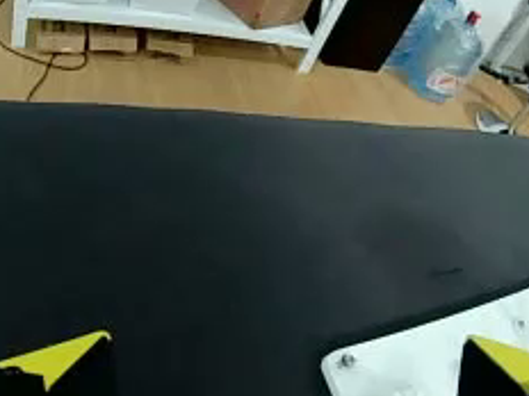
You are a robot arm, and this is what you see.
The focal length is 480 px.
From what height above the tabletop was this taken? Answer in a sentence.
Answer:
The camera is at 259mm.
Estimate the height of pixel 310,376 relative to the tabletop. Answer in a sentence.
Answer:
It's 0mm up.
